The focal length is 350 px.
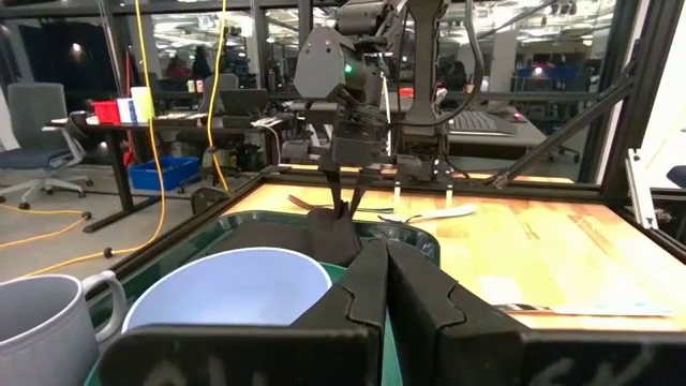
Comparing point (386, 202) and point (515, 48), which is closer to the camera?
point (386, 202)

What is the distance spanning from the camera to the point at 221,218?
1.851 ft

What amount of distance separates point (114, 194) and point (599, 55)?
15.087ft

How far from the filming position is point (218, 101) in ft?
7.158

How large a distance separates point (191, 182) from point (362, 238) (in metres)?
2.858

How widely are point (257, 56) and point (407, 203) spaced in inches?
125.37

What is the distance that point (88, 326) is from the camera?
0.263 meters

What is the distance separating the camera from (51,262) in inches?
74.01

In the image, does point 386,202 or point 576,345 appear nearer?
point 576,345

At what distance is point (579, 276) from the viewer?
1.457 ft

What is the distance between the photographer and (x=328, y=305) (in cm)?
6.6

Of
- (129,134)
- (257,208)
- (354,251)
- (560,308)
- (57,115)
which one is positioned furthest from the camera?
(129,134)

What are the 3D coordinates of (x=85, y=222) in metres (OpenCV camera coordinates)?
(-1.794, 0.184, 2.360)

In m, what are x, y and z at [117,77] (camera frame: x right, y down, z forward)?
(-2.180, -1.125, 3.272)

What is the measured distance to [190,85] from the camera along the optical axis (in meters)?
3.399

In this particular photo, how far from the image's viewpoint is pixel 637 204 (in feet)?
1.980

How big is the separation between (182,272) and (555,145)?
68.6 centimetres

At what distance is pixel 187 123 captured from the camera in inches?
77.94

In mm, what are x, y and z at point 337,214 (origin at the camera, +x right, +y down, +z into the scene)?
(-13, 28, 511)

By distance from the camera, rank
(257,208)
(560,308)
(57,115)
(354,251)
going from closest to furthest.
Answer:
(560,308) → (354,251) → (257,208) → (57,115)

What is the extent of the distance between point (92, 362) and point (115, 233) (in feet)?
7.655

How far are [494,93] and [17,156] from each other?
4078mm

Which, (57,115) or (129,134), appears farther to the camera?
(129,134)
